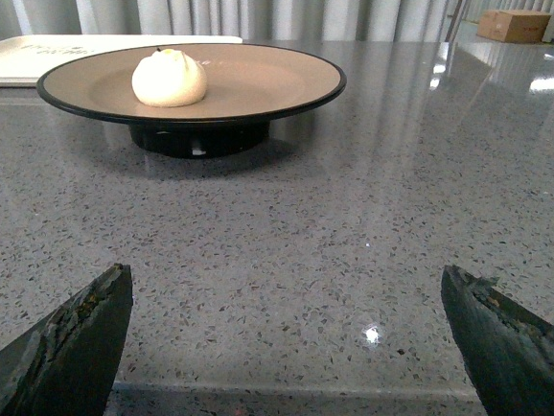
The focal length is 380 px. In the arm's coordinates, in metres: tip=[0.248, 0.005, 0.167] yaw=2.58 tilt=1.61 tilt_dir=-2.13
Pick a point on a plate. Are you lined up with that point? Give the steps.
Plate: at (257, 82)
Where the gripper would land if lowered straight down: (276, 398)
Offset right in the image ≈ 0.000 m
Offset up in the image ≈ 0.274 m
Image right, in the arm's axes = (cos(yaw), sin(yaw)) = (cos(2.58), sin(2.58)) = (-0.846, 0.533)
Image up, in the arm's axes = (-sin(yaw), cos(yaw)) = (-0.533, -0.846)
Move = offset right * image right + offset up * image up = 0.000 * (-0.846, 0.533) + 0.274 * (-0.533, -0.846) = (-0.146, -0.232) m
Target = tip + move = (0.248, 0.005) + (-0.146, -0.232) = (0.102, -0.227) m
Length of the move = sqrt((-0.146)^2 + (-0.232)^2) = 0.274 m
Lined up (within 0.02 m)? 0.274 >= 0.02, so no
